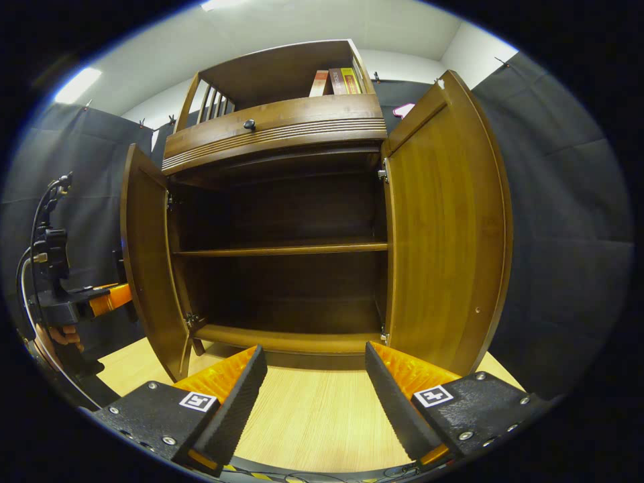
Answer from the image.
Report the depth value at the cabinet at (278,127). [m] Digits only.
0.403
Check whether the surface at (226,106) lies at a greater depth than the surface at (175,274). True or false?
True.
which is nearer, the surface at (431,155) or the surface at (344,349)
surface at (431,155)
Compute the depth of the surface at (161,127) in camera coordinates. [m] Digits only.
1.021
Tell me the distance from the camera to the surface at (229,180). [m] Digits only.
0.630
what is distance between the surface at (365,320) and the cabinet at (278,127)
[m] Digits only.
0.654
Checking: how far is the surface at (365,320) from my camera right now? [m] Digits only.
0.630
